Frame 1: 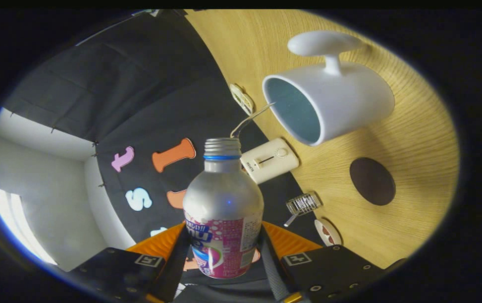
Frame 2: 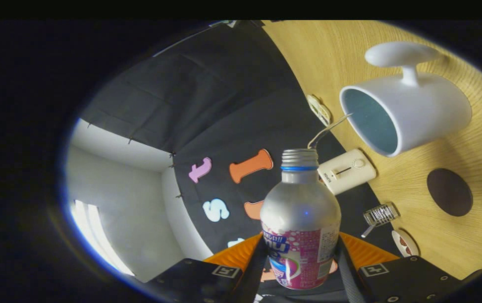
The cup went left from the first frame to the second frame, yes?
no

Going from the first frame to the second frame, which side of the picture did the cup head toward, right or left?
right

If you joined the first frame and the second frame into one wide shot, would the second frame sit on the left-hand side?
yes

